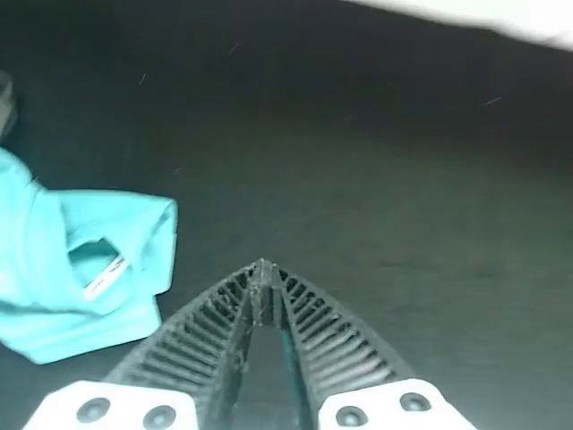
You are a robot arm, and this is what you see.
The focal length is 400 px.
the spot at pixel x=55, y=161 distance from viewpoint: 0.274 m
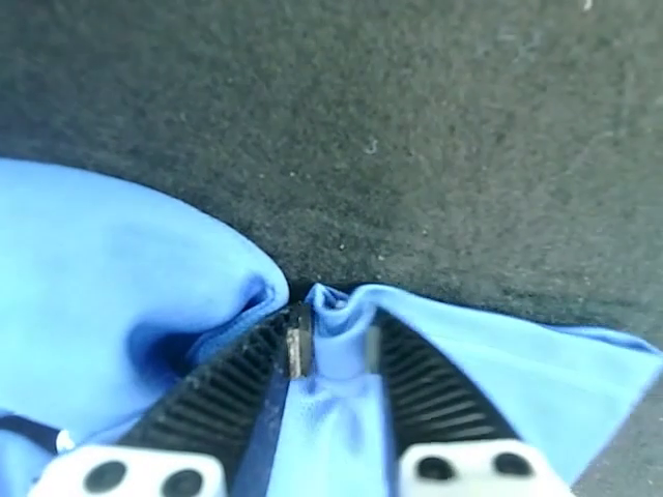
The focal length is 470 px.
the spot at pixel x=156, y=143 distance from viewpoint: 0.107 m
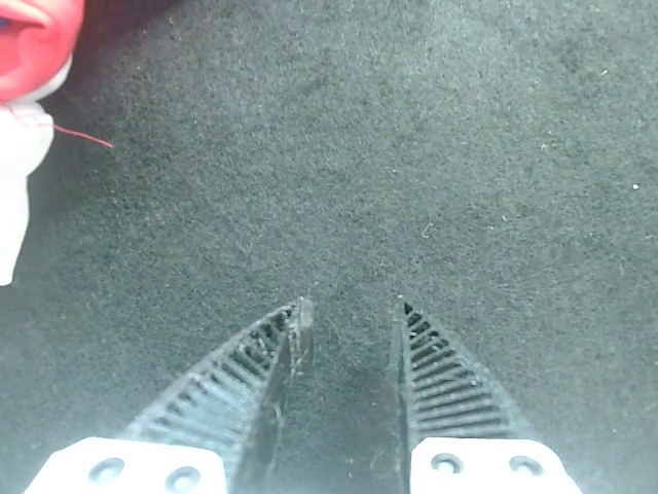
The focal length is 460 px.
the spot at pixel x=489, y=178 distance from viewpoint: 0.140 m
